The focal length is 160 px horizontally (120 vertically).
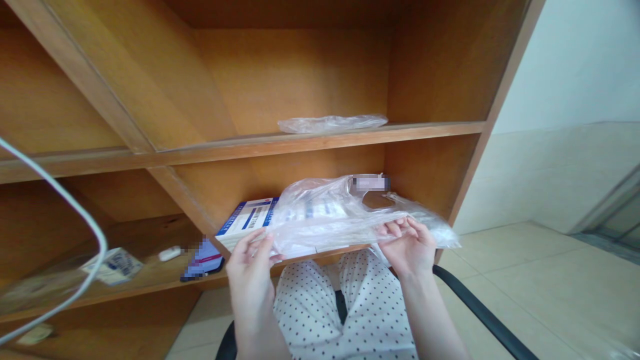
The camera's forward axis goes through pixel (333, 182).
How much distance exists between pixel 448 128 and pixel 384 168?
0.428m

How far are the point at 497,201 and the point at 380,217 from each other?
137.3 cm

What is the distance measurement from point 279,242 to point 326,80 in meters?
0.598

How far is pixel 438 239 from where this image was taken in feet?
1.289

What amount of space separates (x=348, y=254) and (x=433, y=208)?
1.220 feet

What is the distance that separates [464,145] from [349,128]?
0.241m

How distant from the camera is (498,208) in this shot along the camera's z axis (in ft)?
3.835

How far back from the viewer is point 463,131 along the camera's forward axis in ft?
0.938

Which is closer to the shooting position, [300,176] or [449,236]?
[449,236]

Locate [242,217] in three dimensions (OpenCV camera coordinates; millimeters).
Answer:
(-191, 98, 342)

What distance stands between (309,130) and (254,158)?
0.318 meters

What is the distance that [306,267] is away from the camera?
0.556m

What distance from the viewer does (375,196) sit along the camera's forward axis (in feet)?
2.049

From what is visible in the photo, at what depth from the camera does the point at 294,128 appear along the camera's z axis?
332mm

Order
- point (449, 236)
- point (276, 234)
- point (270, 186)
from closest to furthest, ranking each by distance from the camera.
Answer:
point (276, 234) → point (449, 236) → point (270, 186)

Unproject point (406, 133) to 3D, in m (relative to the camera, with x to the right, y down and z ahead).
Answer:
(0.118, -0.105, 0.265)

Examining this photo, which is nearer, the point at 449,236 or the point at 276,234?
the point at 276,234

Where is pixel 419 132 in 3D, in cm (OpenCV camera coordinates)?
(14.2, -10.8, 26.9)

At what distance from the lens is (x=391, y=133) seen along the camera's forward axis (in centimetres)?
26.1

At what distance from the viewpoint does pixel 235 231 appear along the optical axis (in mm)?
297

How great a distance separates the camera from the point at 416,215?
1.557 feet

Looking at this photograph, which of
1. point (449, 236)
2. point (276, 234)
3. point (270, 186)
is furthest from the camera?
point (270, 186)
